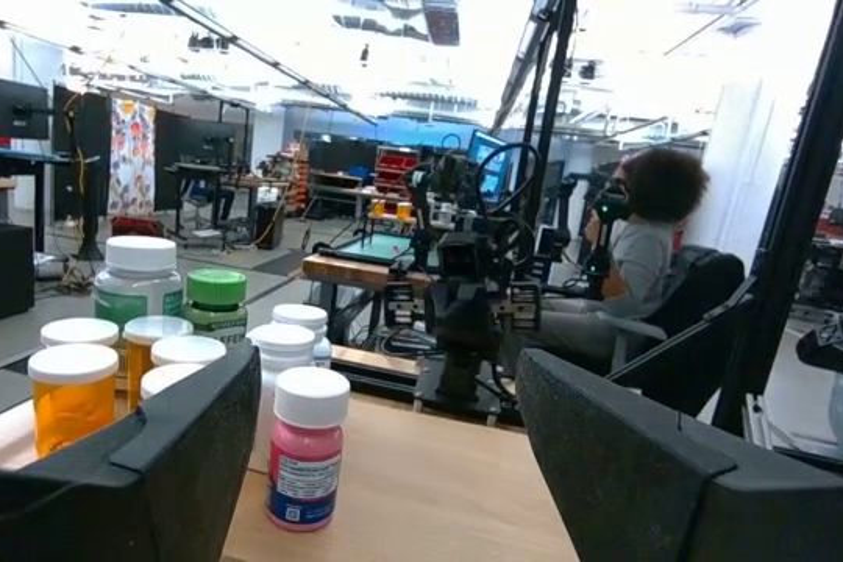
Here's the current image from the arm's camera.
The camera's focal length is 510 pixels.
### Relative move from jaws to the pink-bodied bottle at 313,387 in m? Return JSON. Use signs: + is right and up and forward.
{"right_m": -0.031, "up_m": -0.081, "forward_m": 0.126}

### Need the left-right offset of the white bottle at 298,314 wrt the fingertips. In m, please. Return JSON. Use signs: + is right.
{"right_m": -0.049}

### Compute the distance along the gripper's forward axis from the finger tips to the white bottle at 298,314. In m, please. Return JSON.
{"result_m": 0.233}

